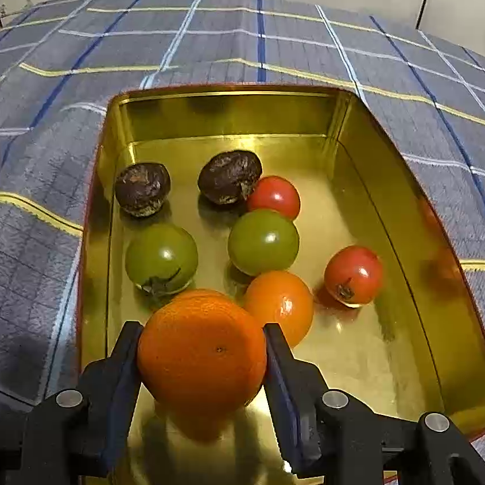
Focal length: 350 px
- Am I right that the dark brown round fruit located at 228,176 is wider than 17 millimetres? Answer in JSON.
- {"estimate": true}
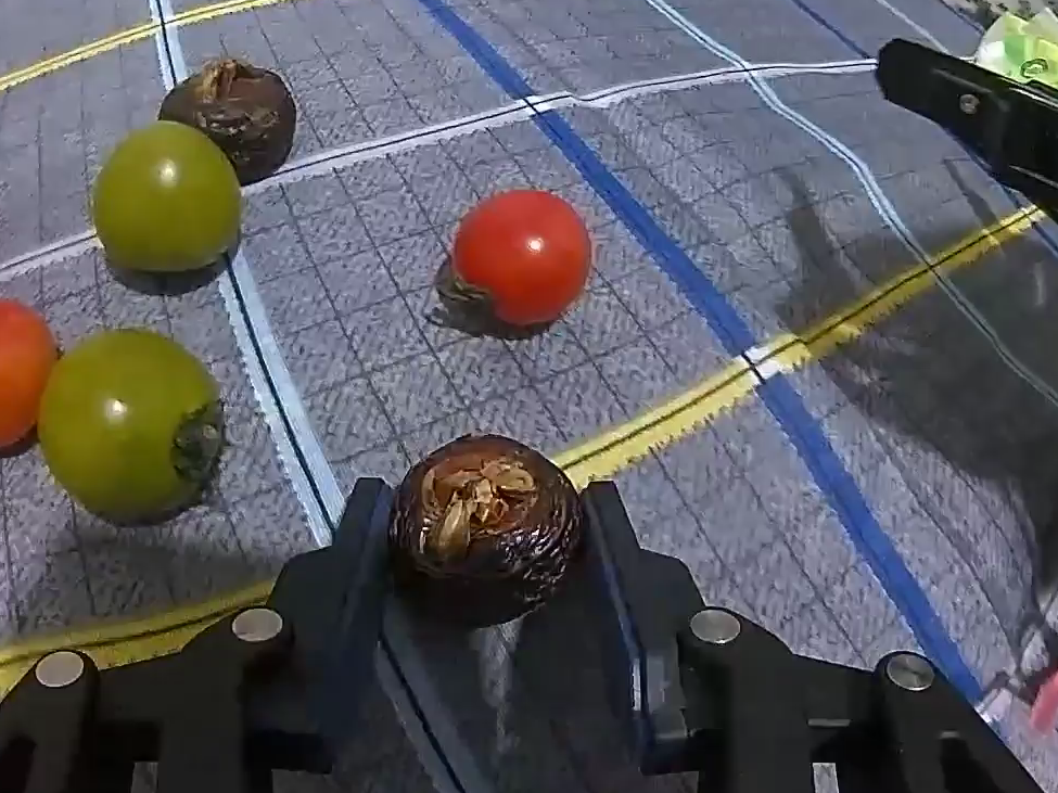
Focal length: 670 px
- Am I right that the dark fruit located at 482,519 is wider than 20 millimetres? Answer in JSON.
- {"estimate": true}
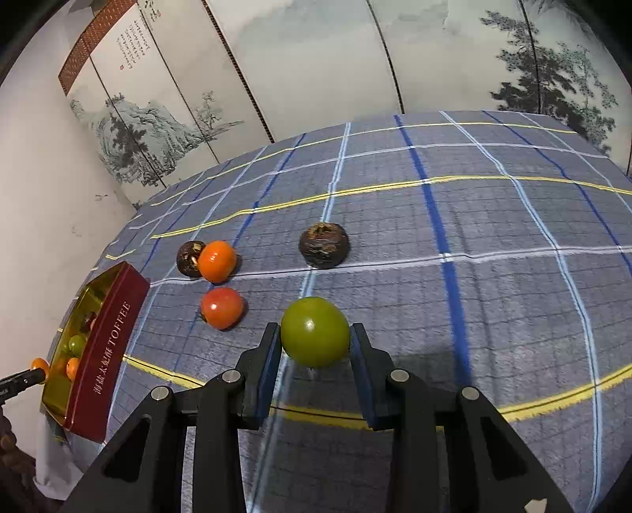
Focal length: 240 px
- Am I right that the dark brown fruit located at 323,244 is wider than 90 millimetres? Answer in JSON.
- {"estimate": false}
